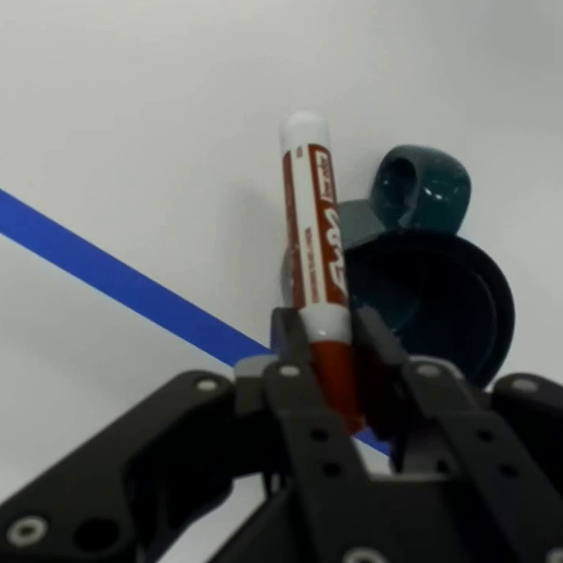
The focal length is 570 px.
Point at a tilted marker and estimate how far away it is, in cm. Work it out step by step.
Pixel: (317, 251)
Endpoints: (291, 276), (345, 270)
Span in pixels = sqrt((345 - 291)**2 + (276 - 270)**2) = 54 px
True span ~ 1.6 cm
Distance = focal length * true span / span in pixels = 570 * 1.6 / 54 = 16.9 cm
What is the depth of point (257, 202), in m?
0.33
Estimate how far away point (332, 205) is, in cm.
18.8
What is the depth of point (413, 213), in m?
0.26
